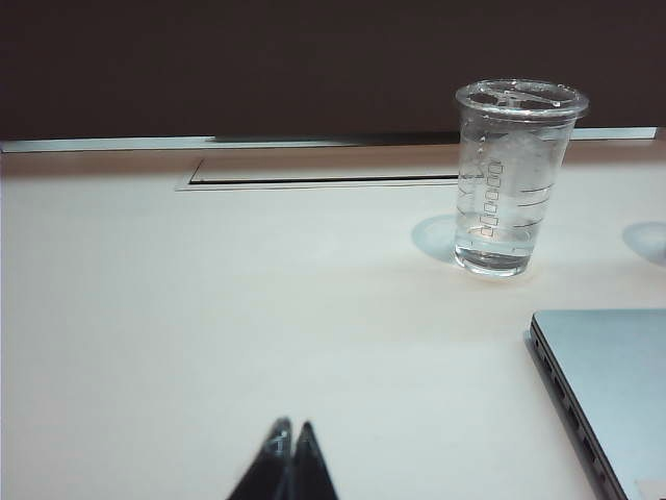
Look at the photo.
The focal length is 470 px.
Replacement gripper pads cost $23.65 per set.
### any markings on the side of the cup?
Yes, it has dark printed lines and a vertical column of characters on its side.

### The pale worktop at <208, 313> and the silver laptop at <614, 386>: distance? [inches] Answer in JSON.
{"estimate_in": 11}

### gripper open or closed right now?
looks closed, or nearly so

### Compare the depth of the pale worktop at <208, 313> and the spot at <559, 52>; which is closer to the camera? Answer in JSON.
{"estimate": "pale worktop at <208, 313>"}

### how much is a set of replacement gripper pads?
$23.65

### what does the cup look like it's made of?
clear plastic

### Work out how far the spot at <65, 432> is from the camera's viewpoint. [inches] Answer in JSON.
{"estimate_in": 11}

